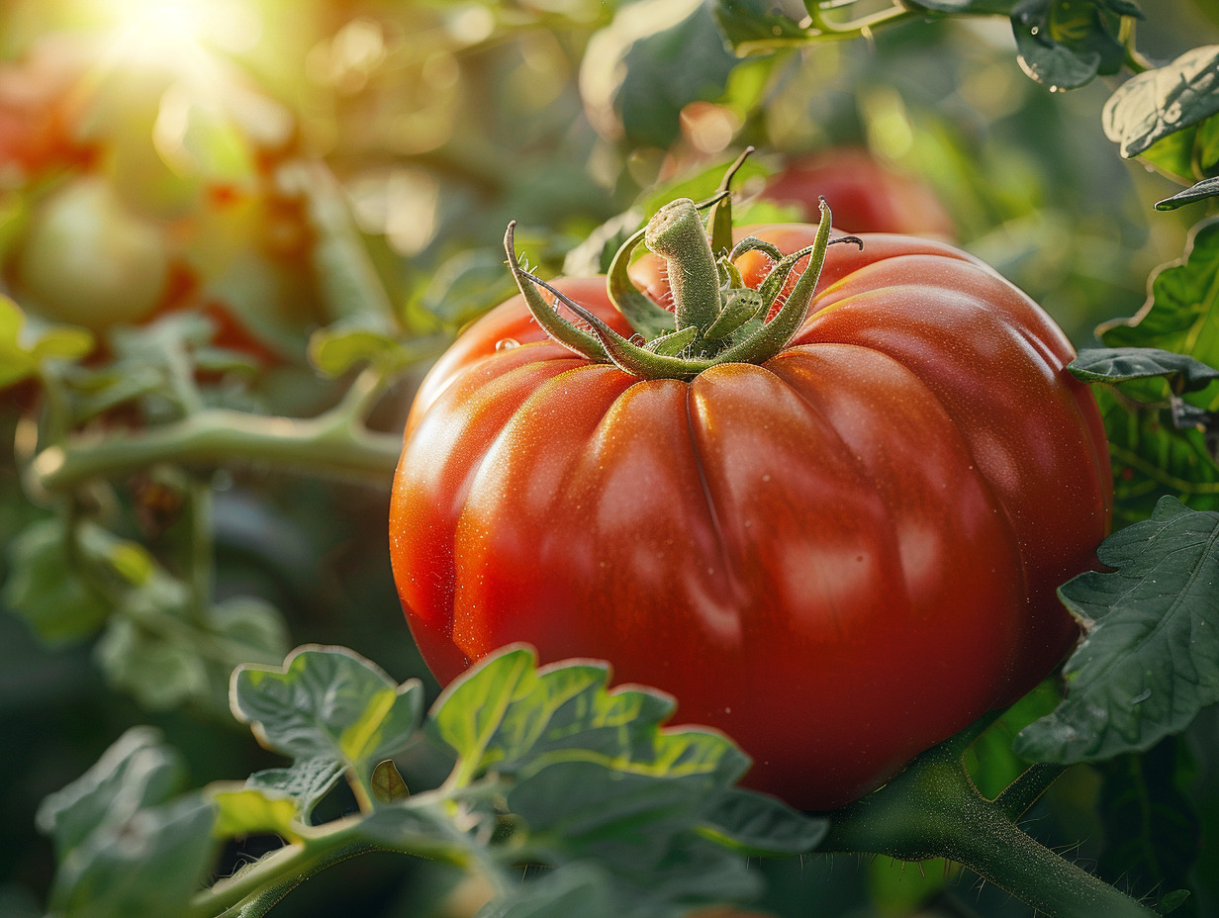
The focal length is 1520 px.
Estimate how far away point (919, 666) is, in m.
0.211
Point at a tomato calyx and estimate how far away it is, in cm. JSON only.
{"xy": [697, 299], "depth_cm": 23.5}
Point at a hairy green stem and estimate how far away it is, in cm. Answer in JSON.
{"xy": [228, 445], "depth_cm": 34.4}
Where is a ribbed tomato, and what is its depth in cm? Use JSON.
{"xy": [771, 512], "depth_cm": 20.7}
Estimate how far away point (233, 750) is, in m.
0.442
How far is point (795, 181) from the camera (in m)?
0.445
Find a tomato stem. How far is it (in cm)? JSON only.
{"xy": [976, 837], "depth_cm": 22.3}
